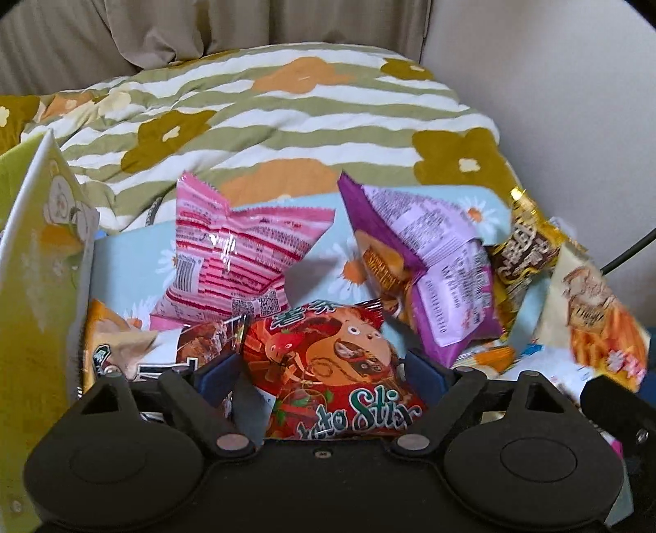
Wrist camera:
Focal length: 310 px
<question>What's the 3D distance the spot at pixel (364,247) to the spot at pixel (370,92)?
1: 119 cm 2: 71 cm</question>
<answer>2</answer>
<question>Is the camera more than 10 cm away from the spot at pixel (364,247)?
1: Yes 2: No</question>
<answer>1</answer>
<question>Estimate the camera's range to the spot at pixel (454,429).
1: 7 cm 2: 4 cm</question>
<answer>1</answer>
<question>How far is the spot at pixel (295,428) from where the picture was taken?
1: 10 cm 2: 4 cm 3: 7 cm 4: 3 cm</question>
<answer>1</answer>
